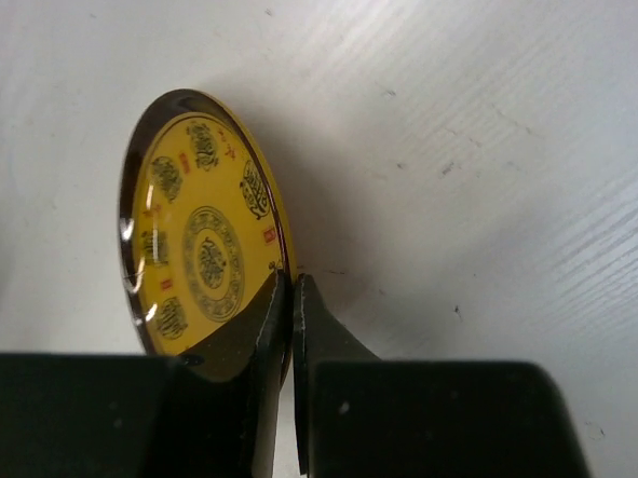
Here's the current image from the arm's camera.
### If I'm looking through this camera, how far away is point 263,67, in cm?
It's 17.8 centimeters away.

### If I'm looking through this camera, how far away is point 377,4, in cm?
It's 15.1 centimeters away.

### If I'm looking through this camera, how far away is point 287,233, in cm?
It's 14.5 centimeters away.

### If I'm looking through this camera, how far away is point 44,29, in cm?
It's 24.2 centimeters away.

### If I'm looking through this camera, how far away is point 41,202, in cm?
It's 27.9 centimeters away.

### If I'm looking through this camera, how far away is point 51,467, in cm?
It's 2.8 centimeters away.

